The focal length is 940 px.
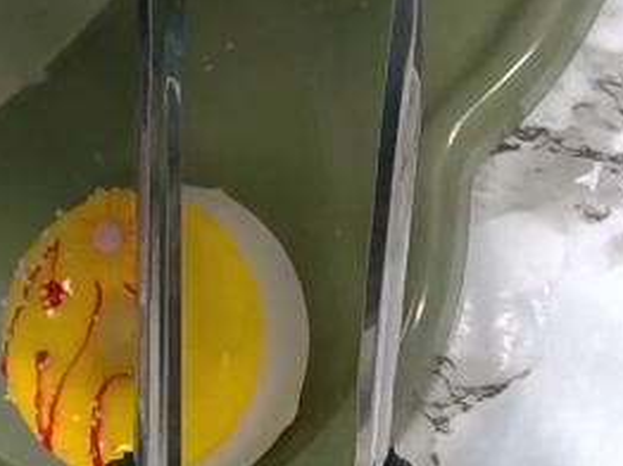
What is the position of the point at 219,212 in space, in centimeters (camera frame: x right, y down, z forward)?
(-1.9, -0.4, 19.8)

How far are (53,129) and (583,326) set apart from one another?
0.134m

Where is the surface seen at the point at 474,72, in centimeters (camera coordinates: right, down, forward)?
(3.3, -3.2, 19.9)

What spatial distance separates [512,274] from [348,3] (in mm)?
71

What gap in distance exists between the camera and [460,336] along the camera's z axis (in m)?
0.206

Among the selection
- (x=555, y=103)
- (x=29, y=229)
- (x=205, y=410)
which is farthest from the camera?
(x=29, y=229)

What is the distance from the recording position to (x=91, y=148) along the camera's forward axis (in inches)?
9.02

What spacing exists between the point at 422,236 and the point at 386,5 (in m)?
0.055

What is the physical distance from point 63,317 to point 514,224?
0.324 feet

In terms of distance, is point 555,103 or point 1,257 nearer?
point 555,103

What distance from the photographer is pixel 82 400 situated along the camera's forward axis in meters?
0.191

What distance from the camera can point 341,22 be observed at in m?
0.217

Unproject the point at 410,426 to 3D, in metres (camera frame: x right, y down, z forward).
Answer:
(0.022, 0.043, 0.206)

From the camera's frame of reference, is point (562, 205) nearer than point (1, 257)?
Yes

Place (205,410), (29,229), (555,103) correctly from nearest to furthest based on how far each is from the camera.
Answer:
(205,410) < (555,103) < (29,229)

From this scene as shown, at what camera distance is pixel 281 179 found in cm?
21.6

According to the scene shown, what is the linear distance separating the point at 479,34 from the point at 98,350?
103mm

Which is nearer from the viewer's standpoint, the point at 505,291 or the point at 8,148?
the point at 505,291

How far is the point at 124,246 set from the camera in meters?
0.192

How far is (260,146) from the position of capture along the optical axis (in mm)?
219

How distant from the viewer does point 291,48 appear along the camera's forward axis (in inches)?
8.64

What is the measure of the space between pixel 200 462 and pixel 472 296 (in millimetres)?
69

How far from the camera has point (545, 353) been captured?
0.657ft
